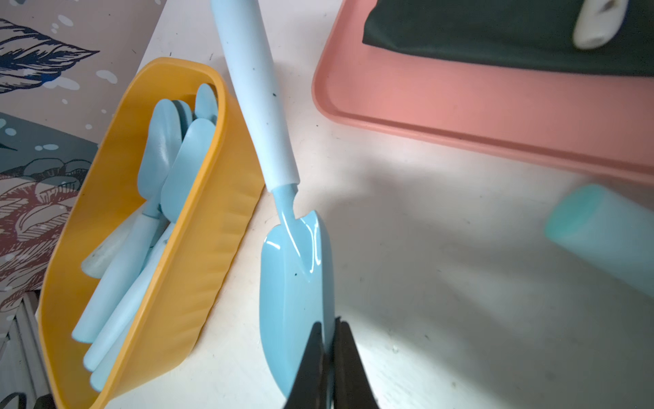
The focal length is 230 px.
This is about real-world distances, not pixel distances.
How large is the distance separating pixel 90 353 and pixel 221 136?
18.5 cm

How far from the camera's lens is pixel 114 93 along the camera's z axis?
42.2cm

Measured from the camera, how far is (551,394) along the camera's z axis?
0.330ft

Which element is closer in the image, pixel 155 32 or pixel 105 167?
pixel 105 167

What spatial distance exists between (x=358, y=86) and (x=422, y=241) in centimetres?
11.5

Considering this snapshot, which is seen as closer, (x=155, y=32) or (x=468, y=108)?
(x=468, y=108)

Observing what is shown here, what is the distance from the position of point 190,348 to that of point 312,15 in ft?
0.984

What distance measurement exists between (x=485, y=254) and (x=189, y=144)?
210 mm

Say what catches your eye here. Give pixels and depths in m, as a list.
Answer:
- shovel (294, 283): 0.121 m

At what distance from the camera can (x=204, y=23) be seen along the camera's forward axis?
312 millimetres

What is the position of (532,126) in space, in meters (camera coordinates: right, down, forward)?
(0.109, -0.037, 0.121)

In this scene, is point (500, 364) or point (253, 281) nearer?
point (500, 364)

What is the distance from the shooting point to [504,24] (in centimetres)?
13.3

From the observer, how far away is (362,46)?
0.592ft

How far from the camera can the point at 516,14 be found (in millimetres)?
131

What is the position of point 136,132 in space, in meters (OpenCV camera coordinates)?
(-0.191, -0.065, 0.229)

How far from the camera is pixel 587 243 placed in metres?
0.086

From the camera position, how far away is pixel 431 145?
14.5 cm
